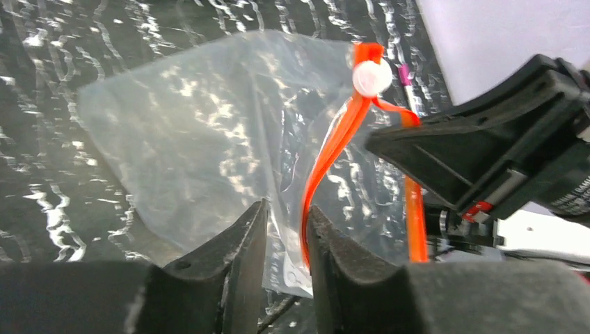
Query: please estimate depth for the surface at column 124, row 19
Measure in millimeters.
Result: 341 mm
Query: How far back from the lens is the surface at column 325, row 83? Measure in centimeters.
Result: 48.5 cm
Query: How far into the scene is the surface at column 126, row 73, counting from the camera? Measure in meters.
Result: 0.340 m
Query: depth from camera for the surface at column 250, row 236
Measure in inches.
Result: 3.9 in
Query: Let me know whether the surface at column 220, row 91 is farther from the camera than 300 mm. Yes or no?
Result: Yes
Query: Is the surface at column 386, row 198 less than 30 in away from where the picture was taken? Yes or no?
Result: Yes
